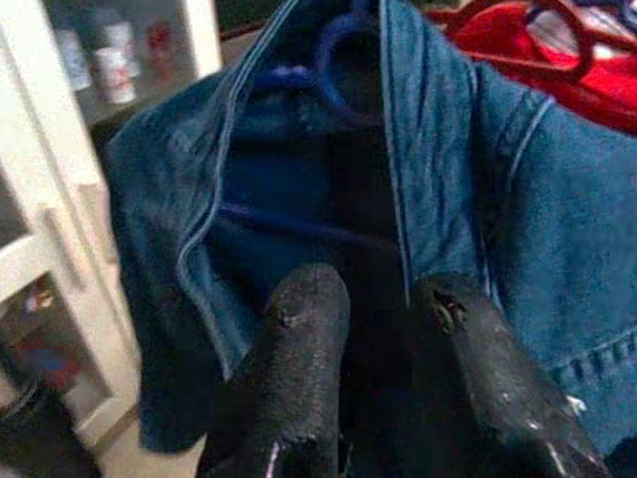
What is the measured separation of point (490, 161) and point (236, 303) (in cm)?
10.9

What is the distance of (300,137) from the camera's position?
18.6 centimetres

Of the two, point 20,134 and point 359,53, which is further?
point 20,134

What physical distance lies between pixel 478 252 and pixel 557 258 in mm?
22

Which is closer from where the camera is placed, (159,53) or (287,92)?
(287,92)

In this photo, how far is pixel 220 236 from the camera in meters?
0.198

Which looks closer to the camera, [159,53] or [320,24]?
[320,24]

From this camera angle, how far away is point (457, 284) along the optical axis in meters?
0.082

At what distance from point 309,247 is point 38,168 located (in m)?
0.584

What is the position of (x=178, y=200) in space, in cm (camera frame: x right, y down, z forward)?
(-5.5, -1.5, 20.2)

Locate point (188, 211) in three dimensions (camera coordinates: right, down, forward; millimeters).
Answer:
(-50, -10, 197)

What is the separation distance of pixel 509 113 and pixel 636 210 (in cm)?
4.8

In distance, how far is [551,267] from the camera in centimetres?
14.4

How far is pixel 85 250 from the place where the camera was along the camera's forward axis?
747 mm

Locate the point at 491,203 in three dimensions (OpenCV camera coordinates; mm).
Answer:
(52, -11, 149)

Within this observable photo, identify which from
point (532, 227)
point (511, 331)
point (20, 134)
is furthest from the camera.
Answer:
point (20, 134)

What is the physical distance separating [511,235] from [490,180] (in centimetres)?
1.7

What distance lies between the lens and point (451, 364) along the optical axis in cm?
6.9

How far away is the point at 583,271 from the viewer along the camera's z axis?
0.145m

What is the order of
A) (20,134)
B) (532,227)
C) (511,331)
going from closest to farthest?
(511,331) → (532,227) → (20,134)

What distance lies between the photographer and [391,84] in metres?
0.146

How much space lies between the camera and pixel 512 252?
5.70 inches
